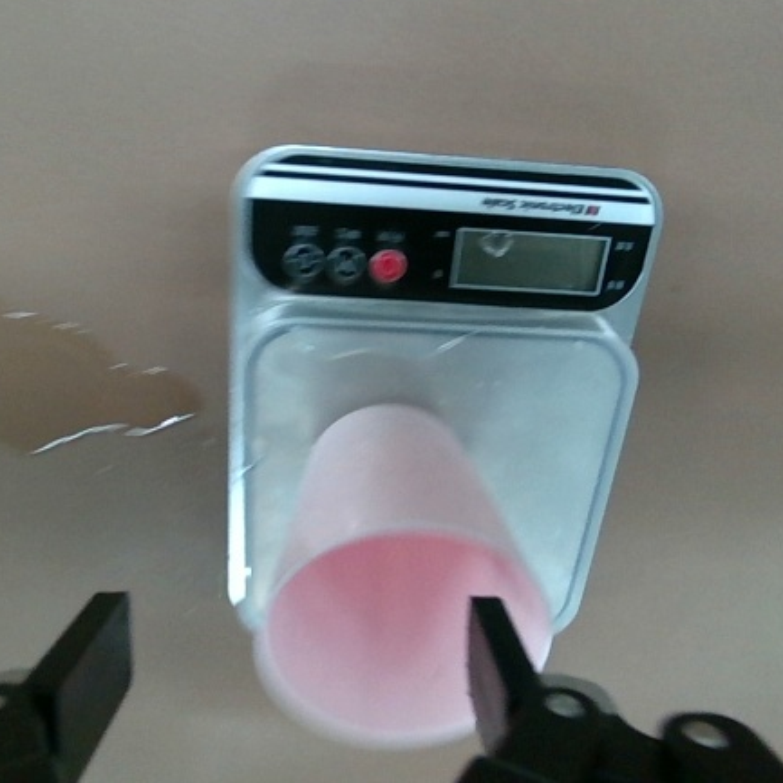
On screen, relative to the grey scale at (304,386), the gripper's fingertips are lower.
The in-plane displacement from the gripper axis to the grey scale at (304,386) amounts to 4 mm to the left and 43 mm up.
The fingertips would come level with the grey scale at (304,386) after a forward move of 95 mm.
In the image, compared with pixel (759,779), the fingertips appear higher.
